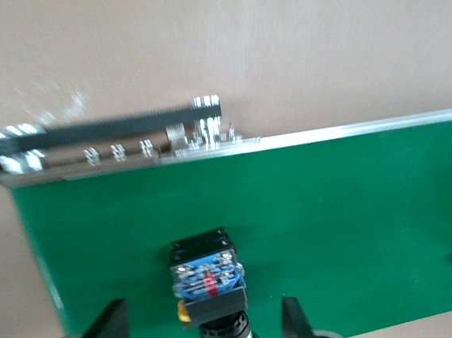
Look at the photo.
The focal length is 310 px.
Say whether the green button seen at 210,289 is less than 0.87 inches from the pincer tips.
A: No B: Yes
B: Yes
